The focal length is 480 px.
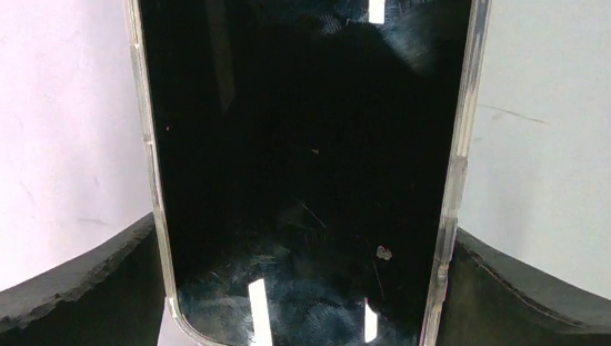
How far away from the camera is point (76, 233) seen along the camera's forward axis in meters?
0.592

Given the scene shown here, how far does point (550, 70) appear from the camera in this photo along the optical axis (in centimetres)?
21.1

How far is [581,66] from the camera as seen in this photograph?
0.649 feet

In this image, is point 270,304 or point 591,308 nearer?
point 591,308

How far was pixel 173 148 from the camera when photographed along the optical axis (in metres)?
0.115

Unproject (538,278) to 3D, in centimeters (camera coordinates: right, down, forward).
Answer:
(4.5, 2.0, 9.2)

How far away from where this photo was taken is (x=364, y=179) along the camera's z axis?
0.340 ft

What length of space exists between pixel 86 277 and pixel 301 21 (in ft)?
0.215

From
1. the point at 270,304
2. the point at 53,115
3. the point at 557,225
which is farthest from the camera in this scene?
the point at 53,115

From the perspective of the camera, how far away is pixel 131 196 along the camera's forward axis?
1.985 ft

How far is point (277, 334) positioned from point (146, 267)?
3.9 cm

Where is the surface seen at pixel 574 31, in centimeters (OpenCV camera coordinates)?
(11.1, -5.8, 19.8)

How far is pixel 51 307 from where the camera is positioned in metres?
0.077

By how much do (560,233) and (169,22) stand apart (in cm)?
19.6

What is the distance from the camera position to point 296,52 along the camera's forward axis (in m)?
0.097

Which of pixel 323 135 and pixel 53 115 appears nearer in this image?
pixel 323 135

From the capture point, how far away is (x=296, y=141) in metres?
0.105

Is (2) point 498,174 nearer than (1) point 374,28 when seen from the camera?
No

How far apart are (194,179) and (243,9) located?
4.3 cm

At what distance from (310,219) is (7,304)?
2.41 inches

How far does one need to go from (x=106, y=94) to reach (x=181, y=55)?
496 millimetres

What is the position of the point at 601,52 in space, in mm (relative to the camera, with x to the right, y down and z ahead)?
(117, -48, 189)

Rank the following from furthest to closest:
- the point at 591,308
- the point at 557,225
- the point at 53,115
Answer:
the point at 53,115 → the point at 557,225 → the point at 591,308
